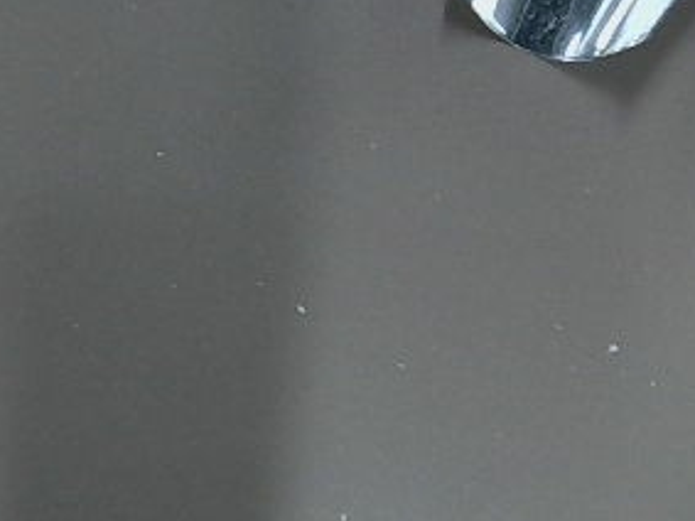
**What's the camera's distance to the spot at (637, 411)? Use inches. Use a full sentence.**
The camera is separated from the spot at (637, 411) by 14.4 in.

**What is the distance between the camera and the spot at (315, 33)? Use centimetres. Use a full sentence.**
The z-distance from the camera to the spot at (315, 33) is 37.6 cm.

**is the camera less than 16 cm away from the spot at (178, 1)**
No

